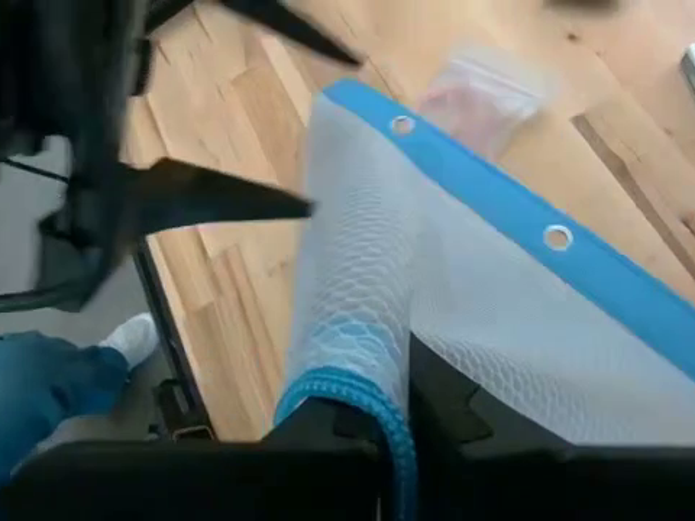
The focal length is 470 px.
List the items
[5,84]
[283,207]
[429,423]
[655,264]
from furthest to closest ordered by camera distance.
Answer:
[655,264], [283,207], [5,84], [429,423]

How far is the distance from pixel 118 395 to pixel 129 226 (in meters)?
1.217

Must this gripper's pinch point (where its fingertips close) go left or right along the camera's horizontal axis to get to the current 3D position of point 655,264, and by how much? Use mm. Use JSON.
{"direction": "right", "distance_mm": 197}

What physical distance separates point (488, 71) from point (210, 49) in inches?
10.73

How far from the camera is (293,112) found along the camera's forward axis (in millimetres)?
426

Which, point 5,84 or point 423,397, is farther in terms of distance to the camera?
point 5,84

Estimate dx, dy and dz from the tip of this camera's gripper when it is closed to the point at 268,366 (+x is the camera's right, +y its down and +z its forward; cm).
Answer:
(-7.2, 6.7, 26.9)

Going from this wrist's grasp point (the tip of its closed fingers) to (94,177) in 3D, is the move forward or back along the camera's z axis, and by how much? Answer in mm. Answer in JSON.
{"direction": "forward", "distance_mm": 57}

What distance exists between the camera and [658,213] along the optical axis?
12.70 inches

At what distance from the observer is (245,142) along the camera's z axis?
43.2 centimetres

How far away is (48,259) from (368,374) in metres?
0.151

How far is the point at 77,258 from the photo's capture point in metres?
0.172

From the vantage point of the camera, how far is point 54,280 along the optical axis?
17.5cm

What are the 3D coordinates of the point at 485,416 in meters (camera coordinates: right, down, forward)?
(0.019, 0.022, 0.065)

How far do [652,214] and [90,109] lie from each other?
340 mm

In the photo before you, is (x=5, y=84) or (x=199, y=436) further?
(x=199, y=436)

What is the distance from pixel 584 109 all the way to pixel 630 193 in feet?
0.237

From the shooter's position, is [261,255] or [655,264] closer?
[655,264]

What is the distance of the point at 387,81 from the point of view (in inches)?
15.90

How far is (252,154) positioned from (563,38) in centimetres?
27.2

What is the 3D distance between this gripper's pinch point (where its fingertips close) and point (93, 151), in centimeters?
12.6

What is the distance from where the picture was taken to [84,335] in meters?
1.278

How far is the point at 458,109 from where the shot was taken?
380 mm

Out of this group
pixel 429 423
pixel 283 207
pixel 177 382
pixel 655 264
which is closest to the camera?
pixel 429 423

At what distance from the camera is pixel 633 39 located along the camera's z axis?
35.3cm

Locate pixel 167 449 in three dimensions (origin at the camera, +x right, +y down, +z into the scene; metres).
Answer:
(-0.014, 0.014, 0.035)

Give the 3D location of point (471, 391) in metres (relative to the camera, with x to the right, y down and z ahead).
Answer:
(0.019, 0.020, 0.073)
